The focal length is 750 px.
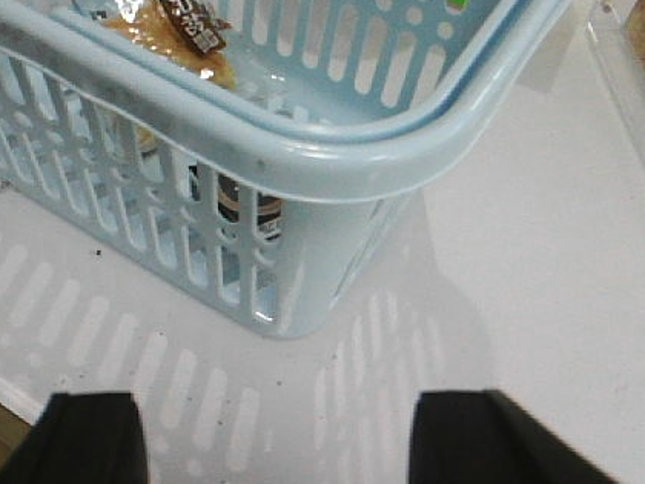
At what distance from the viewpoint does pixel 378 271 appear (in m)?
0.43

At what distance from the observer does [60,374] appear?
368 millimetres

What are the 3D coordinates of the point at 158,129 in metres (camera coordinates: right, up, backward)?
(-0.054, 0.037, -0.244)

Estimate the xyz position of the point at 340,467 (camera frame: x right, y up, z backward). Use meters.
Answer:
(0.008, -0.107, -0.362)

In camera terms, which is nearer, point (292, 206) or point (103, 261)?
point (292, 206)

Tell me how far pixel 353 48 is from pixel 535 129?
5.63 inches

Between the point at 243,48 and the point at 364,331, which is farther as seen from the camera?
the point at 243,48

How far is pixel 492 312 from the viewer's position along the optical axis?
1.395 feet

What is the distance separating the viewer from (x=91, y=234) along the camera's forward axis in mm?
415

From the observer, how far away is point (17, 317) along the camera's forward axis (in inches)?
15.05

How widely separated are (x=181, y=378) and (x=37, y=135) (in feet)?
0.45

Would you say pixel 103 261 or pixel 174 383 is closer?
pixel 174 383

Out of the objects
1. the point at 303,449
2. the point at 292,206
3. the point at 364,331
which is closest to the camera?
the point at 292,206

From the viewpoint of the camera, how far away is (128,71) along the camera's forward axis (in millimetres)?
237

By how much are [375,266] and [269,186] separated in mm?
204

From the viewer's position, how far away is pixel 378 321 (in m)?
0.41

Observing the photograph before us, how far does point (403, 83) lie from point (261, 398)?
0.20 m

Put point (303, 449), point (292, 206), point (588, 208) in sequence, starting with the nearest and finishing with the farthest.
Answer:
point (292, 206) < point (303, 449) < point (588, 208)

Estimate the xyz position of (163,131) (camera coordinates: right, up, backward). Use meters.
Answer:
(-0.052, 0.036, -0.244)

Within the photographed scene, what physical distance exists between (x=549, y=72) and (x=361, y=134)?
1.175 feet

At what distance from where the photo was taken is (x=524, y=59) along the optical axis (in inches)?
11.13

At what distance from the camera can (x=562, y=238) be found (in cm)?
46.3

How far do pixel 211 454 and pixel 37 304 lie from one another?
122mm
